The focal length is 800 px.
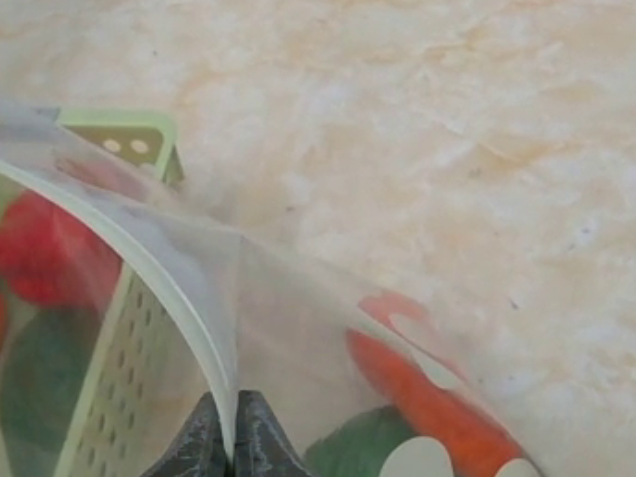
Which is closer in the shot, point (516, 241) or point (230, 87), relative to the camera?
point (516, 241)

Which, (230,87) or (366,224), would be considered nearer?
(366,224)

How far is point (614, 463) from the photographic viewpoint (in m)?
0.34

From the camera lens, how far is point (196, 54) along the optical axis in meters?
0.53

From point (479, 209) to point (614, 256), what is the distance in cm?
6.9

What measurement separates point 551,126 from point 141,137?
0.22 meters

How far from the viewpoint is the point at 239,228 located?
1.431 ft

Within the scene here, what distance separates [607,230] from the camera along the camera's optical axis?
0.41 metres

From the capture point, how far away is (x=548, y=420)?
354mm

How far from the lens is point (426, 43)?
1.656 feet

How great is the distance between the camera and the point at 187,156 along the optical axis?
47.4 centimetres

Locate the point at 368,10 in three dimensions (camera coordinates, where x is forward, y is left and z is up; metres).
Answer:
(0.530, -0.031, 0.146)

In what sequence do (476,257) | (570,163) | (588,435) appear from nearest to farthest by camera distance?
(588,435) → (476,257) → (570,163)

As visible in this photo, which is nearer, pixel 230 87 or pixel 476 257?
pixel 476 257

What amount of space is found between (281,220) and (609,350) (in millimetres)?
176

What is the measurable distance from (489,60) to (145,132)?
219mm

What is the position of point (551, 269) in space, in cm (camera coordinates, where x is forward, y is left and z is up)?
(39.9, -11.3, -1.6)

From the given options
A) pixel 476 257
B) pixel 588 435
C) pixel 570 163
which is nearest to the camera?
pixel 588 435

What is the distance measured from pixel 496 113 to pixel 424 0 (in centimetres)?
10.9

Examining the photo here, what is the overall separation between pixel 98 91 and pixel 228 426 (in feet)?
1.43

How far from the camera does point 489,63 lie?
0.49m

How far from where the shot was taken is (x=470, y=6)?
20.43 inches

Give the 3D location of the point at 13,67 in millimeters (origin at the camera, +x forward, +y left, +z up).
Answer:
(546, 210, 118)
